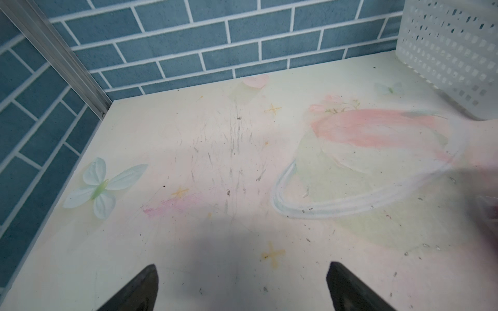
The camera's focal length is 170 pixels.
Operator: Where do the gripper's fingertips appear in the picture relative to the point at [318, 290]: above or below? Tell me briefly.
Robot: The gripper's fingertips appear above the point at [318, 290] in the picture.
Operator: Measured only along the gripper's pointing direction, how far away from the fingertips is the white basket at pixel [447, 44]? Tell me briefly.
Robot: The white basket at pixel [447, 44]: 8.7 inches.
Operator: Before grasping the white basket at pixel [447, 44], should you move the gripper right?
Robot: Yes
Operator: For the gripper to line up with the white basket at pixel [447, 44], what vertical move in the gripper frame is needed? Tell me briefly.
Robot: The white basket at pixel [447, 44] is 4.9 inches up.
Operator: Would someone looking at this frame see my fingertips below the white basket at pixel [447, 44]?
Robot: Yes.
